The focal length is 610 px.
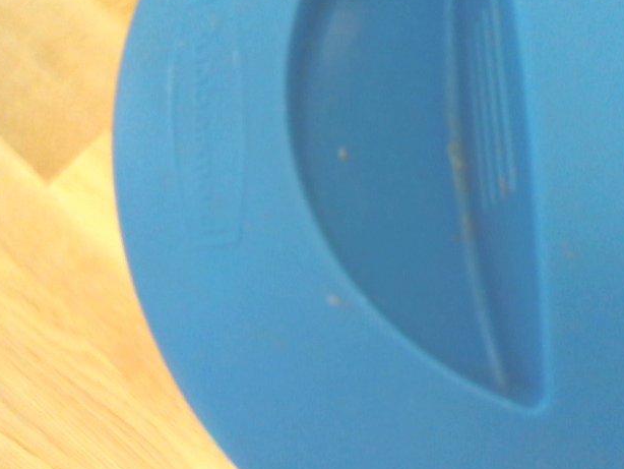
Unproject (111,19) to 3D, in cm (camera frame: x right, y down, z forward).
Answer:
(-11.9, -12.7, 36.6)

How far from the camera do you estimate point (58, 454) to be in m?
0.373

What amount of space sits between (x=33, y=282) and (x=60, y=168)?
0.069 metres

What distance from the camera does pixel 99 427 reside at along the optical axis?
37.4 centimetres

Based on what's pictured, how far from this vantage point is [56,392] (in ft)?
1.218

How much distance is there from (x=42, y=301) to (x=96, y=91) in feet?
0.421

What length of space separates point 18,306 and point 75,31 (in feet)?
0.543

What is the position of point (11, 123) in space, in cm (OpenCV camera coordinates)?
(-17.5, -6.5, 36.2)

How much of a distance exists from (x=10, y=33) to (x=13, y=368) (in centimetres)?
19.6

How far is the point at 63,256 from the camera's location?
36.8 cm

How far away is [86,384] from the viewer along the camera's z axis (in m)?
0.373

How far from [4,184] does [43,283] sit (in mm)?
62

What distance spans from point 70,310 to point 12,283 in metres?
0.036

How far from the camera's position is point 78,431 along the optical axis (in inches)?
14.70

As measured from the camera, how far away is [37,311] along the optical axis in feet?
1.207

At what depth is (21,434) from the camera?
37.0 cm

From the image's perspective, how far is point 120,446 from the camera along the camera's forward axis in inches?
14.79

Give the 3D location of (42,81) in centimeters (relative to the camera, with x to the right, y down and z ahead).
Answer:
(-15.8, -8.9, 36.3)
